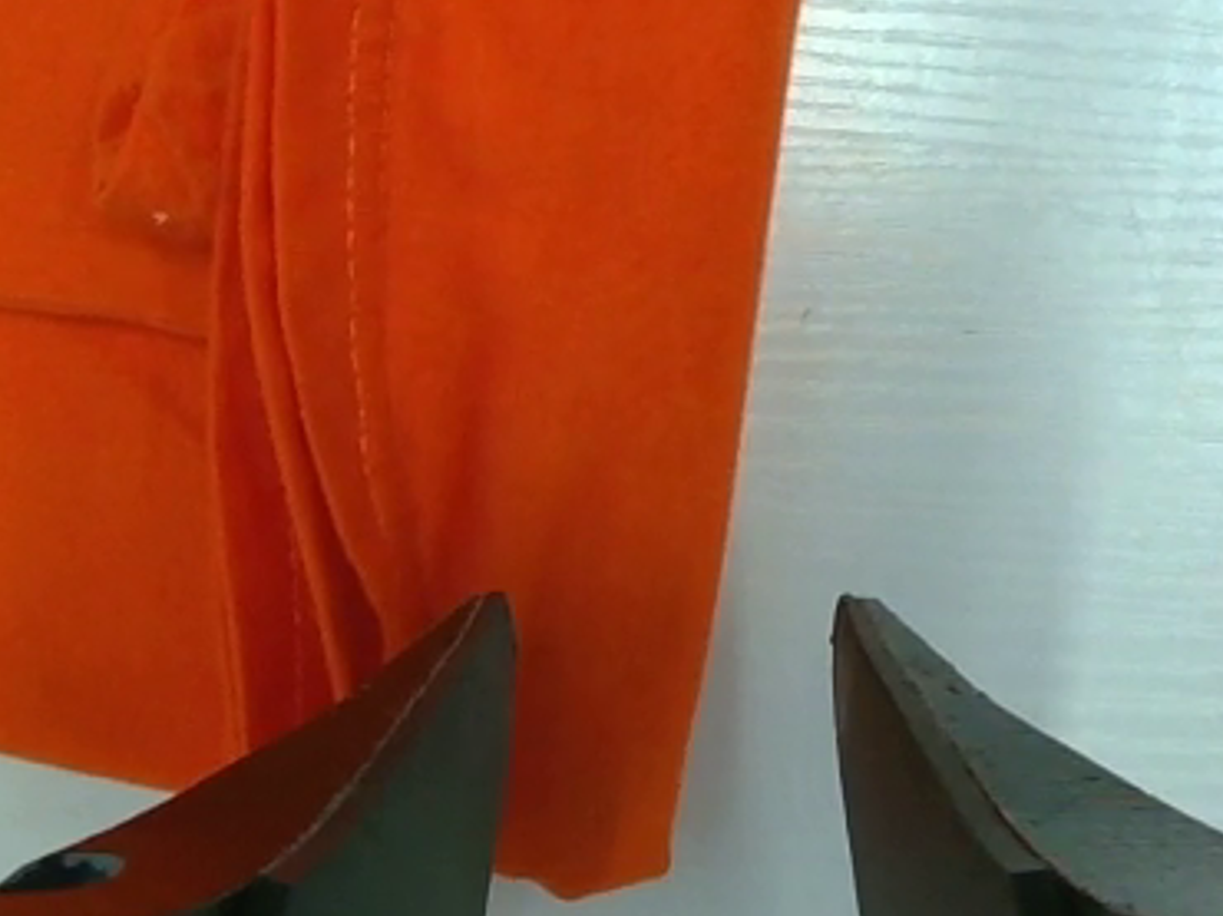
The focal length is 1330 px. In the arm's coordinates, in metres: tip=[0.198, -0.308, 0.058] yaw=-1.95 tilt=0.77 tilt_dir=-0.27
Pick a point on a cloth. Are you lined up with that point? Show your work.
Cloth: at (199, 104)
Where the gripper would land, going straight down: (688, 580)
Error right in the image ≈ -0.064 m
Error up in the image ≈ 0.065 m
Image right, in the arm's axes = (cos(yaw), sin(yaw)) = (cos(-1.95), sin(-1.95)) = (-0.370, -0.929)
Image up, in the arm's axes = (-sin(yaw), cos(yaw)) = (0.929, -0.370)
Move = error right × image right + error up × image up = -0.064 × (-0.370, -0.929) + 0.065 × (0.929, -0.370) = (0.084, 0.035) m
New position = tip + move = (0.198, -0.308) + (0.084, 0.035) = (0.282, -0.273) m
Distance to move = √(0.084² + 0.035²) = 0.091 m
Lined up (within 0.02 m)? 0.091 ≥ 0.02, so no
